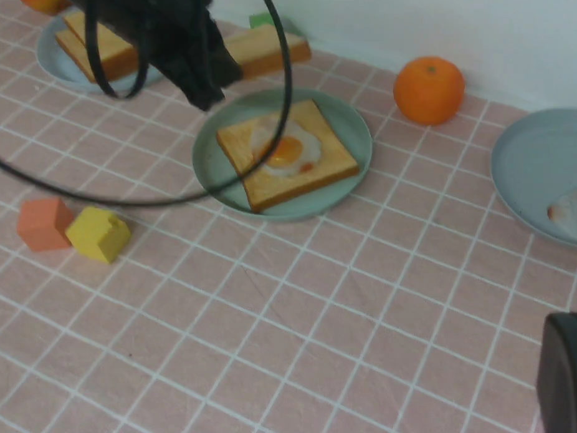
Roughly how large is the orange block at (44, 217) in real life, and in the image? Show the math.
True size ≈ 4.7 cm
Opposite edges: (42, 199), (48, 250)
Apparent size = √((48 - 42)² + (250 - 199)²) = 51 px
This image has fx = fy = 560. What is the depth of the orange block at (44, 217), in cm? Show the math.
Depth = focal length × true size / apparent size = 560 × 4.7 / 51 = 51.6 cm
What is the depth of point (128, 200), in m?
0.572
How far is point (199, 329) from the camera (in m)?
0.486
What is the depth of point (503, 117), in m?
0.641
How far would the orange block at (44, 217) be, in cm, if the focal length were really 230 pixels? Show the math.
Depth = focal length × true size / apparent size = 230 × 4.7 / 51 = 21.2 cm
